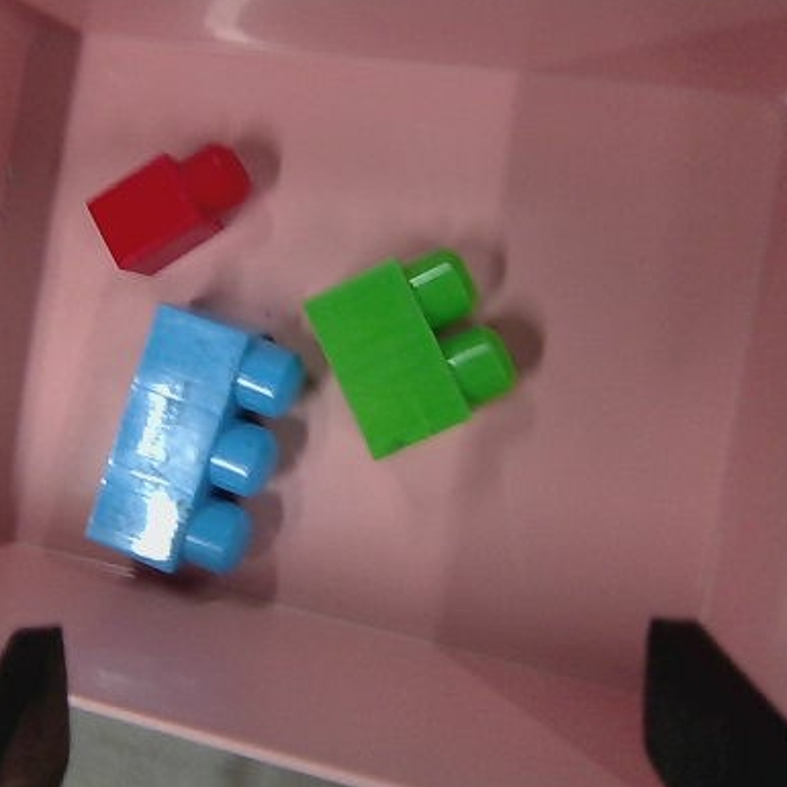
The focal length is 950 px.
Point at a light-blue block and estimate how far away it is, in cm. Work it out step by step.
Position in the image: (187, 444)
Edges: (154, 567), (236, 328)
Size in the image = √((236 - 154)² + (567 - 328)²) = 253 px
Physical size ≈ 9.5 cm
Depth = focal length · physical size / size in the image = 950 · 9.5 / 253 = 35.7 cm
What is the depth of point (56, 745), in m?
0.14
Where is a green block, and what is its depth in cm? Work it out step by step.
Position in the image: (409, 381)
Edges: (376, 266), (450, 426)
Size in the image = √((450 - 376)² + (426 - 266)²) = 176 px
Physical size ≈ 6.2 cm
Depth = focal length · physical size / size in the image = 950 · 6.2 / 176 = 33.5 cm
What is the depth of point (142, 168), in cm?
35.8
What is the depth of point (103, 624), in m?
0.34
